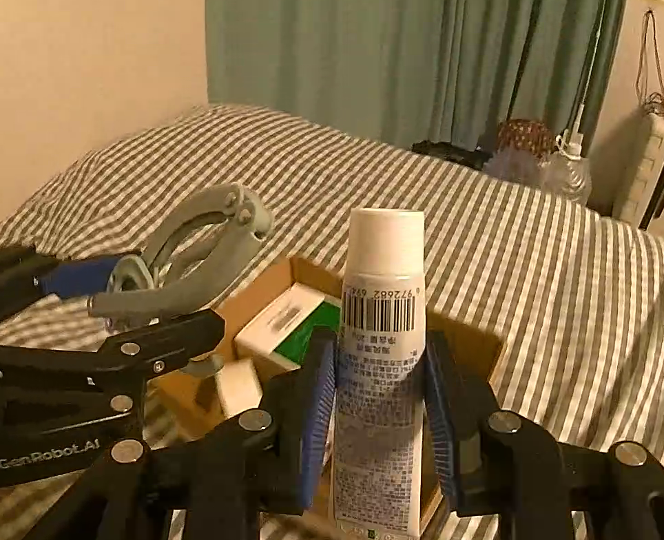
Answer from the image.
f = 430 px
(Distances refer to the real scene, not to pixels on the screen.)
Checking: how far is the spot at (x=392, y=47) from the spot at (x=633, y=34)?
approx 121.1 cm
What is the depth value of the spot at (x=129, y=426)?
Roughly 11.6 cm from the viewpoint.
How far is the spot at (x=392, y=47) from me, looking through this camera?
It's roughly 160.3 cm from the lens.
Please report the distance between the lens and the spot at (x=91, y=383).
Its depth is about 11.2 cm.
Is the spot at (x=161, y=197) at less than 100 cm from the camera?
Yes
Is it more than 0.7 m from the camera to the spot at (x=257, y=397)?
No
